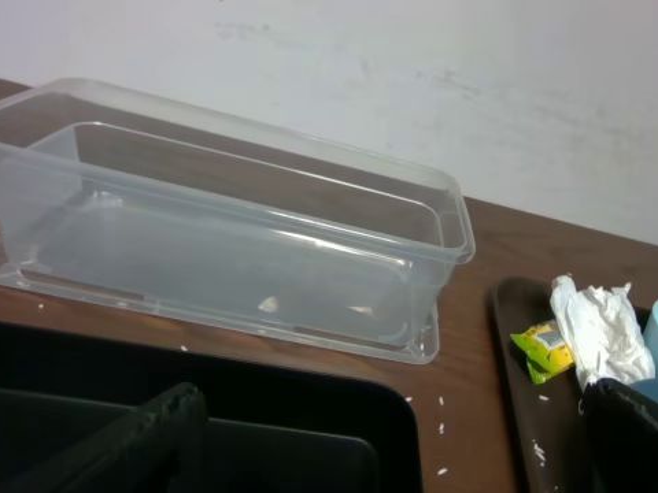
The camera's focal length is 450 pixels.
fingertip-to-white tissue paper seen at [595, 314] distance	32cm
